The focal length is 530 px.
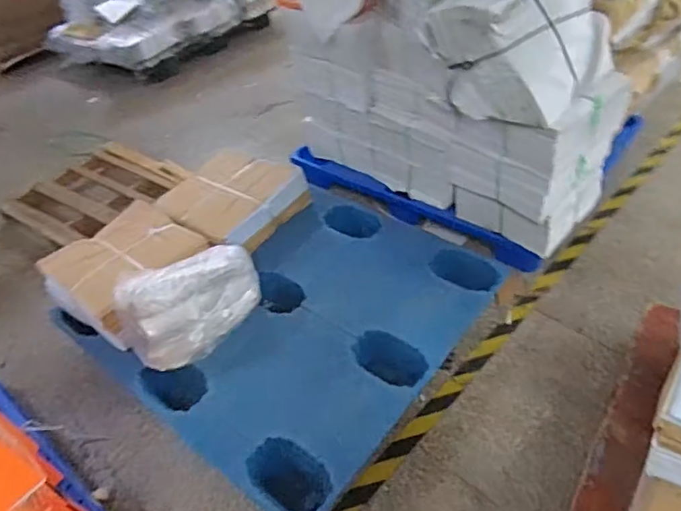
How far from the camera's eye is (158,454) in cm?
160.0

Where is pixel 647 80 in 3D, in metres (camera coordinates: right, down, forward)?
(1.267, -0.722, 2.098)

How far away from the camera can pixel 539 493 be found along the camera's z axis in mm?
1367

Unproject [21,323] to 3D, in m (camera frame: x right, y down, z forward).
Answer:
(-1.211, 0.260, 2.080)

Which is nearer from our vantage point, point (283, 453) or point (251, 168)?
point (283, 453)

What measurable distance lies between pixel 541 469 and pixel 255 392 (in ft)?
2.752

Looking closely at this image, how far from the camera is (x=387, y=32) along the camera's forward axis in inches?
72.41

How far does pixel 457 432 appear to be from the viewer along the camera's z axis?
4.968 feet

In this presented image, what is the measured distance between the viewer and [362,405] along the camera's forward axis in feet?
4.920

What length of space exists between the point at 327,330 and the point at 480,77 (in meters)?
0.885

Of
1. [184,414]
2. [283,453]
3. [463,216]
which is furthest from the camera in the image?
[463,216]

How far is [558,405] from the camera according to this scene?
1.531 metres

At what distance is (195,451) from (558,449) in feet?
3.376

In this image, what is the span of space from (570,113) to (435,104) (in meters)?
0.439

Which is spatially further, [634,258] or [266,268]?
[634,258]

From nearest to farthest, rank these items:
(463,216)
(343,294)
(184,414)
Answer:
(184,414), (343,294), (463,216)

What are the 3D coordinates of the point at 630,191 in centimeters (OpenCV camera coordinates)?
(122.2, -26.9, 214.9)

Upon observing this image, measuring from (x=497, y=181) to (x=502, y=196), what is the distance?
0.187 ft

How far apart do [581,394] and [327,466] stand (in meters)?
0.789

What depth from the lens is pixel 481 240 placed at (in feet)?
6.426

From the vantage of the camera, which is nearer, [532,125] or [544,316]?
[532,125]

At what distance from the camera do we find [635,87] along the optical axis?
2102 millimetres

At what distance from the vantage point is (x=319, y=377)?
5.165 feet
